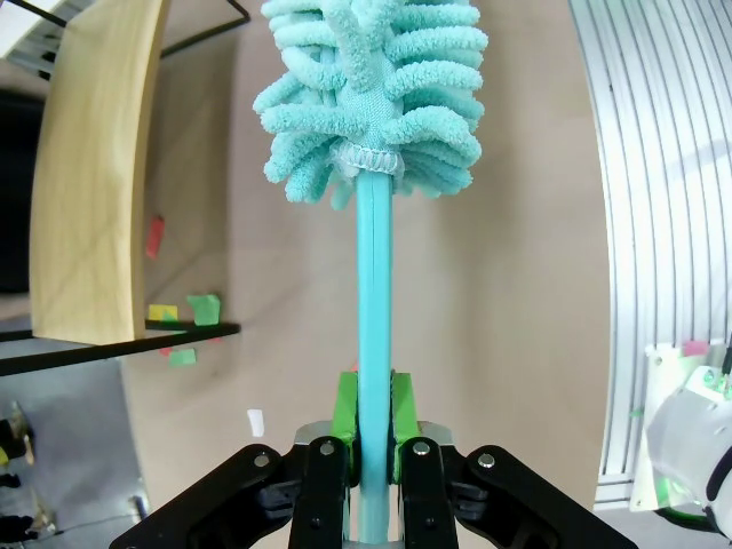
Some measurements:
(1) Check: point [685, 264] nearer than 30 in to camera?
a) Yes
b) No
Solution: a
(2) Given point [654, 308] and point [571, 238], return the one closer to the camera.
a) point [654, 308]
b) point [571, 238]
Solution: b
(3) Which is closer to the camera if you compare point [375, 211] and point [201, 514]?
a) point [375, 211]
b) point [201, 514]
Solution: b
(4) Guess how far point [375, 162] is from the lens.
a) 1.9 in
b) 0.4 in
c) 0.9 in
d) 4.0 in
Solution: d
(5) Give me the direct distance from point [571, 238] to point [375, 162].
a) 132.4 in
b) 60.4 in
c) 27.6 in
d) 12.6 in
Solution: d
